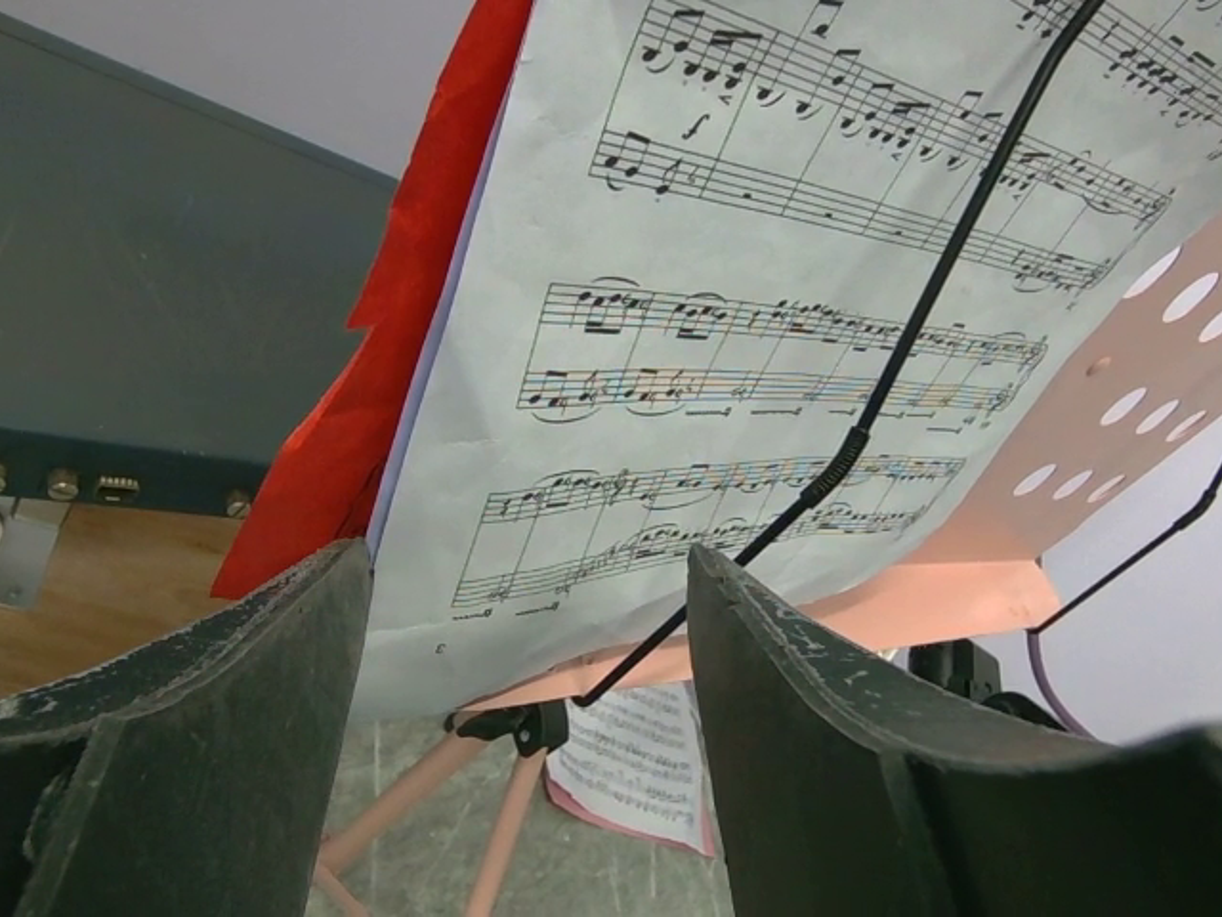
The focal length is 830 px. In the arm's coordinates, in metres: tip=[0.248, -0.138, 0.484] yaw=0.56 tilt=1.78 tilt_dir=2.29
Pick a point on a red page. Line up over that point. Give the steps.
Red page: at (316, 495)
Going straight down, the gripper lands at: (415, 674)
Offset right in the image ≈ -0.036 m
Offset up in the image ≈ 0.006 m
Image right, in the arm's axes = (cos(yaw), sin(yaw)) = (cos(0.56), sin(0.56)) = (0.847, 0.531)
Image up, in the arm's axes = (-sin(yaw), cos(yaw)) = (-0.531, 0.847)
Move = offset right × image right + offset up × image up = -0.036 × (0.847, 0.531) + 0.006 × (-0.531, 0.847) = (-0.034, -0.014) m
Target = tip + move = (0.248, -0.138) + (-0.034, -0.014) = (0.214, -0.152) m
Length of the move = √((-0.034)² + (-0.014)²) = 0.037 m
Lined up before moving (within 0.02 m)? 0.037 ≥ 0.02, so no
